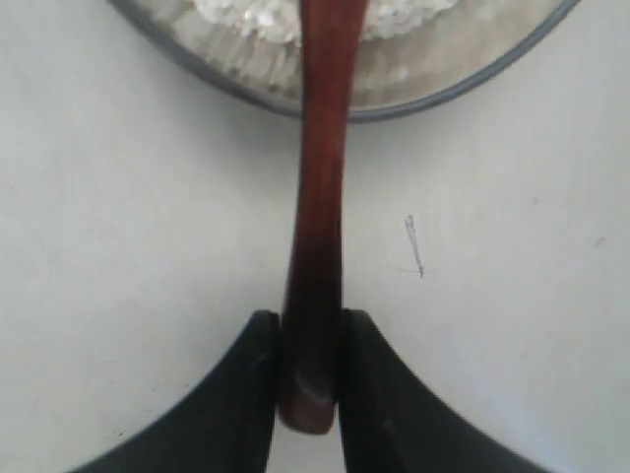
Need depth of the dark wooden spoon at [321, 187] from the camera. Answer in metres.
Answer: 0.094
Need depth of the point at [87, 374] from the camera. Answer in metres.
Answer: 0.186
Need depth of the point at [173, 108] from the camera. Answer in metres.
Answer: 0.152
